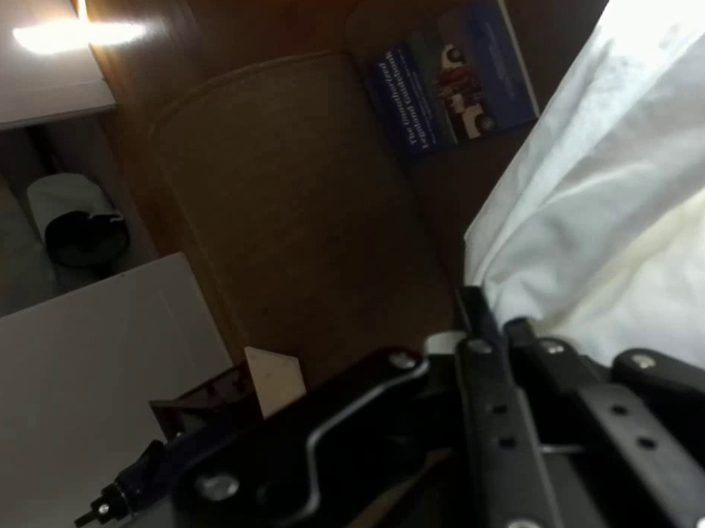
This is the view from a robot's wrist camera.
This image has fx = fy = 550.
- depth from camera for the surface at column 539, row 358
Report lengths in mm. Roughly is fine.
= 122
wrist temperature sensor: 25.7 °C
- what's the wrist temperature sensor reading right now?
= 25.7 °C
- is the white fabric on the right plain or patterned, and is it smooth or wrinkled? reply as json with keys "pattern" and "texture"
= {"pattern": "plain", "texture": "wrinkled"}
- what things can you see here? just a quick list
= book, brown cushioned seat, white fabric, black gripper
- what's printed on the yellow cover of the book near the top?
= the cover is actually blue, not yellow, and it has a title in white letters and a picture of a vehicle.
